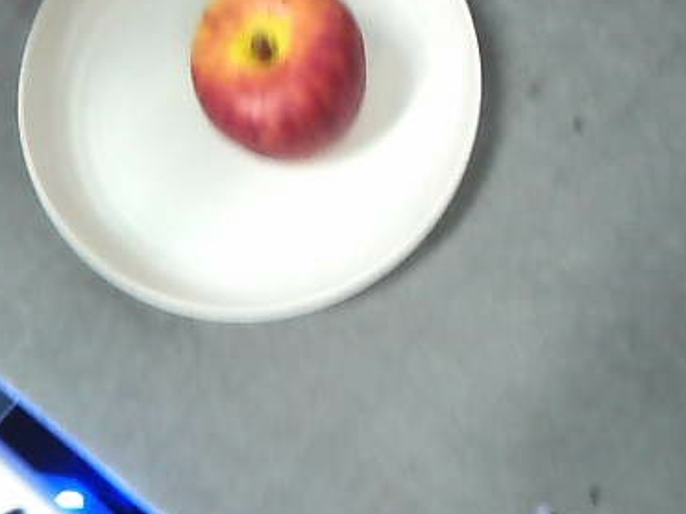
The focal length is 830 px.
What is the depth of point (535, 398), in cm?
36.2
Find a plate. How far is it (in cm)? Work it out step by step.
Location: (213, 230)
Opposite edges: (21, 125), (476, 125)
Size in the image = 476 - 21 = 455 px
True size ~ 20.1 cm
Depth = focal length * true size / size in the image = 830 * 20.1 / 455 = 36.7 cm
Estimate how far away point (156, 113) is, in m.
0.384
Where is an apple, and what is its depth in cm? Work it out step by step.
Location: (278, 60)
Opposite edges: (204, 13), (355, 114)
Size in the image = sqrt((355 - 204)**2 + (114 - 13)**2) = 182 px
True size ~ 7.0 cm
Depth = focal length * true size / size in the image = 830 * 7.0 / 182 = 31.9 cm
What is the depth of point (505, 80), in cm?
37.5
